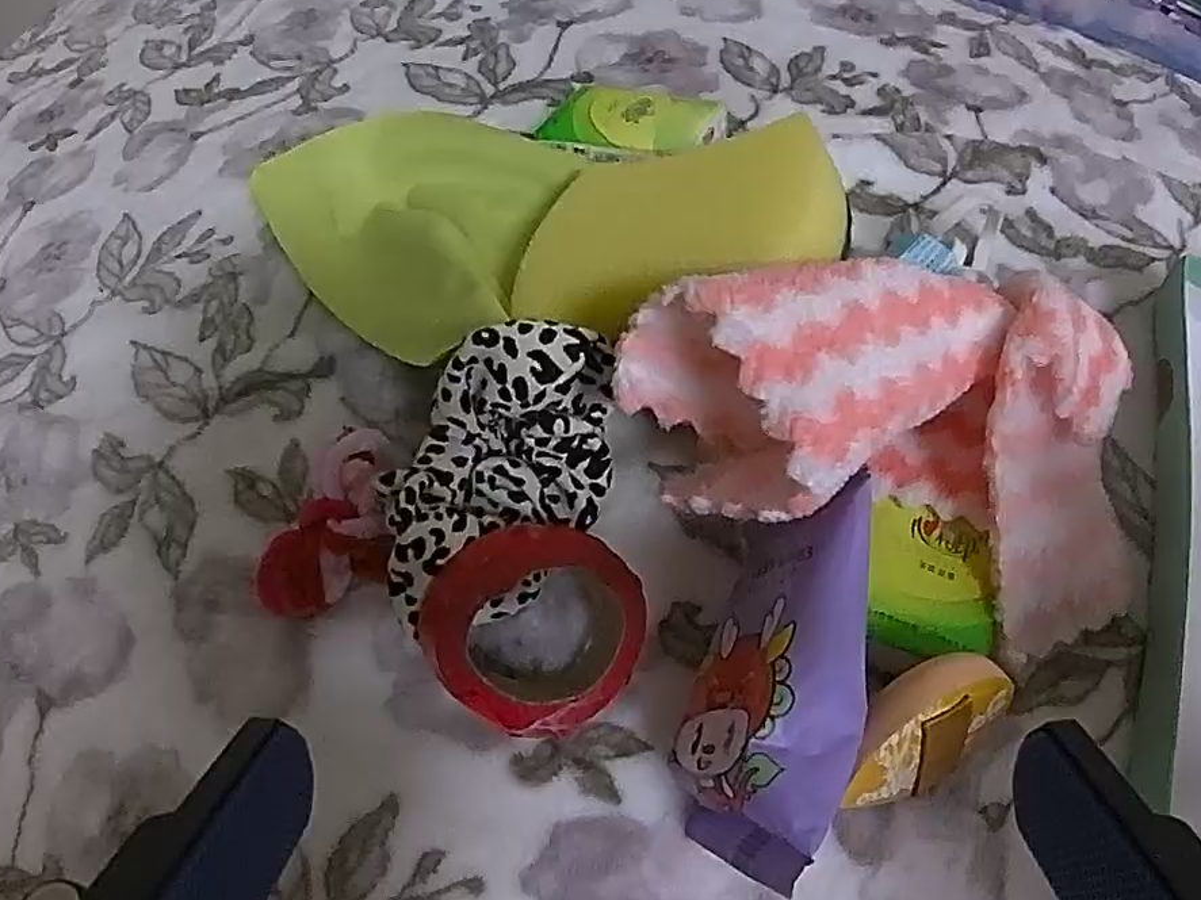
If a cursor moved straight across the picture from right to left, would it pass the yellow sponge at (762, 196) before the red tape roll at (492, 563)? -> Yes
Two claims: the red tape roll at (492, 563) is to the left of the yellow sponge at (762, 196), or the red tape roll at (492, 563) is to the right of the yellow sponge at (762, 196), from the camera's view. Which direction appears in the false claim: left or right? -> Right
